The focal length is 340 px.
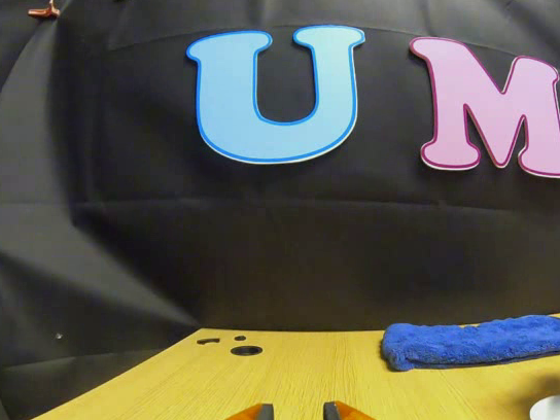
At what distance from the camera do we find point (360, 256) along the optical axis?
0.582 metres

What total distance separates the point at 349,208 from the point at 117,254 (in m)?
0.477

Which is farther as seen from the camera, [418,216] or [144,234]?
[144,234]

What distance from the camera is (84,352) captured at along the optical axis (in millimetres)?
554

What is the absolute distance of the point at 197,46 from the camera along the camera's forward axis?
0.583m

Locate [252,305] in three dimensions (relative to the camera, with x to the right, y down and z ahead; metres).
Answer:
(-0.055, 0.210, 0.617)

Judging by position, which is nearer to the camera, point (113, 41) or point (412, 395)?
point (412, 395)

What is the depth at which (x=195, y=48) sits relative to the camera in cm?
58.3

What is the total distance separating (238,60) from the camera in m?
0.577

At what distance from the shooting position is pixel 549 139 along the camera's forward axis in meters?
0.504

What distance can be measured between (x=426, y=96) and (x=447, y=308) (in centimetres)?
47.1

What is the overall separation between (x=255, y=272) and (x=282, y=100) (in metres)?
0.367

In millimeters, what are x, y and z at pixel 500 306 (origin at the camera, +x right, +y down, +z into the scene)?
(459, 209, 544)

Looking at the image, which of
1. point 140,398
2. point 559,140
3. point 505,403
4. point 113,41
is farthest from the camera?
point 113,41

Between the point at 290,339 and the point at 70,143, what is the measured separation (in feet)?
2.144

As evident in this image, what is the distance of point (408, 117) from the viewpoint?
0.559 m

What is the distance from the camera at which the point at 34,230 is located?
52.9cm
